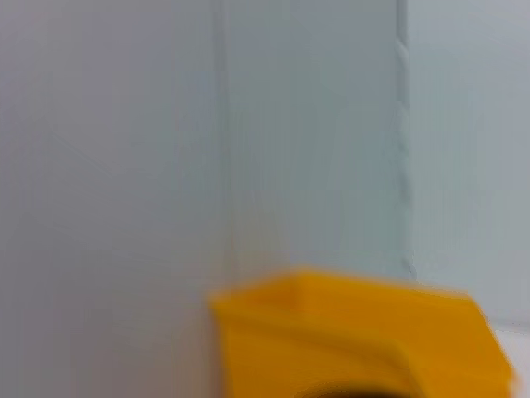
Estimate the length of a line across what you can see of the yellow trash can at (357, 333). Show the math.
True size ~ 23.1 cm
Opposite edges: (220, 333), (491, 333)
Size in pixels = 491 - 220 = 271 px
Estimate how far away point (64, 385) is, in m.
0.39
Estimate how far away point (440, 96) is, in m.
0.82
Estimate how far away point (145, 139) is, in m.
0.44
